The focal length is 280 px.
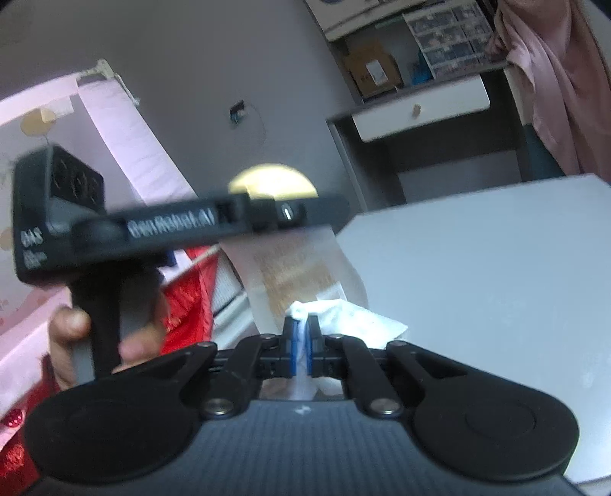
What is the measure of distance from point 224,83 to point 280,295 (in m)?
2.230

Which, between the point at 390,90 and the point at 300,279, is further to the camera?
the point at 390,90

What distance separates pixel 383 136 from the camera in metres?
1.033

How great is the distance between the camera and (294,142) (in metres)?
1.830

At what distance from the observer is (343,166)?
175.0 centimetres

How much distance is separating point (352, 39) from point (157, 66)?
1967mm

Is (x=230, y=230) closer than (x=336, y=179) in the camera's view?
Yes

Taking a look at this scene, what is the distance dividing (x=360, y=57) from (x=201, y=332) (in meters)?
1.438

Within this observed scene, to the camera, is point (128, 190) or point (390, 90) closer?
point (128, 190)

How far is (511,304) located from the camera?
147 millimetres

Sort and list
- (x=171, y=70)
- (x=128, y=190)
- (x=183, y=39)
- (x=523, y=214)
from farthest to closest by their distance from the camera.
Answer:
1. (x=171, y=70)
2. (x=183, y=39)
3. (x=128, y=190)
4. (x=523, y=214)

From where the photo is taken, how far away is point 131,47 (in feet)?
6.530

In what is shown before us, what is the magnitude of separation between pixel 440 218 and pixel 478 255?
0.120 m

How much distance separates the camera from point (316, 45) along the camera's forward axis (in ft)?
4.485

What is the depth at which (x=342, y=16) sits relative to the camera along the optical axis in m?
1.047

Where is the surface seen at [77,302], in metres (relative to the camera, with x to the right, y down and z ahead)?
(-0.128, 0.026, 0.123)

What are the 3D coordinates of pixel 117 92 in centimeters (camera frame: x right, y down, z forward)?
(-52.1, -46.3, 57.3)

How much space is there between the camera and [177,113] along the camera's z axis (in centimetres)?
222.9

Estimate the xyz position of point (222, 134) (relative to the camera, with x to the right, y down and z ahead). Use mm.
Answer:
(-662, -1006, 2118)

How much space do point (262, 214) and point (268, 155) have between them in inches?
79.85

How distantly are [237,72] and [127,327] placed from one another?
2153 mm

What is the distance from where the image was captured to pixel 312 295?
165mm

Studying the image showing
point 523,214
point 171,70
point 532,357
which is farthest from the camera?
point 171,70
